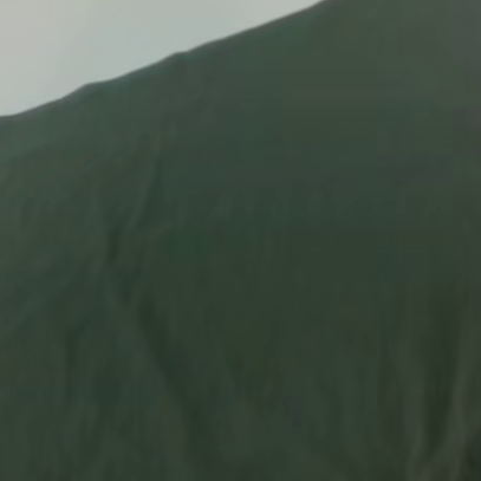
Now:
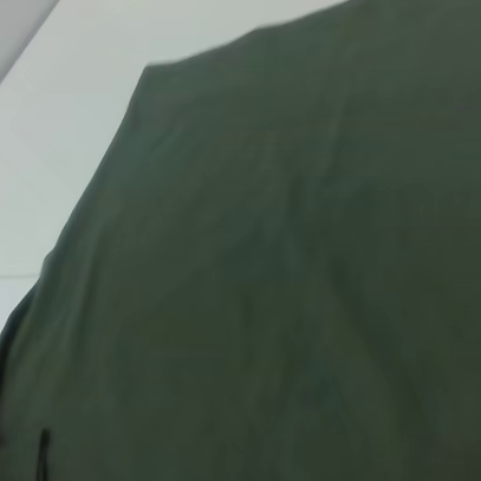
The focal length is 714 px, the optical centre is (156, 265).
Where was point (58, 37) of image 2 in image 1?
out of view
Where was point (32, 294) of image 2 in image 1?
out of view
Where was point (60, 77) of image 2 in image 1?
out of view
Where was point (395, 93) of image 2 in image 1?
[197, 147]
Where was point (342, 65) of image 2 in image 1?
[156, 120]
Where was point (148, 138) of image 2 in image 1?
out of view
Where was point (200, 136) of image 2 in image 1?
[36, 186]
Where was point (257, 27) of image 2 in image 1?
[86, 84]
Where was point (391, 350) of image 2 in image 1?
[183, 377]
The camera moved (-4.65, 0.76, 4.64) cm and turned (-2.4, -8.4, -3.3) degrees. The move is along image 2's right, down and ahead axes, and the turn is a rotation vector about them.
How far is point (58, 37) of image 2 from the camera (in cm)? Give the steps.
Same point in image 1: out of view, so can't triangulate
Depth ≈ 100.3 cm
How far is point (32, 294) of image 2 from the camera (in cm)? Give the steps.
Same point in image 1: out of view, so can't triangulate
Depth ≈ 59.7 cm
